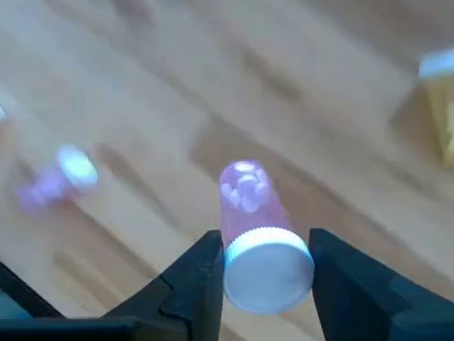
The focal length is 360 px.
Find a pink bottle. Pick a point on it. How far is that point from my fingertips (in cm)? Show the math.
Where the fingertips would meet: at (270, 243), depth ≈ 10.9 cm
Pink bottle: at (68, 177), depth ≈ 28.5 cm
Ahead = object depth - fingertip depth = 28.5 - 10.9 = 17.6 cm
Right of the fingertips ≈ -14.5 cm
Down from the fingertips ≈ -2.3 cm
Total distance = sqrt(ahead^2 + right^2 + down^2) = sqrt(17.6^2 + (-14.5)^2 + (-2.3)^2) = 22.9 cm
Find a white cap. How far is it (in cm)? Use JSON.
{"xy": [268, 268], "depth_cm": 9.3}
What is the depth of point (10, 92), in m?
0.293
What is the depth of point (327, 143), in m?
0.245
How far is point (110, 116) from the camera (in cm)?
27.6
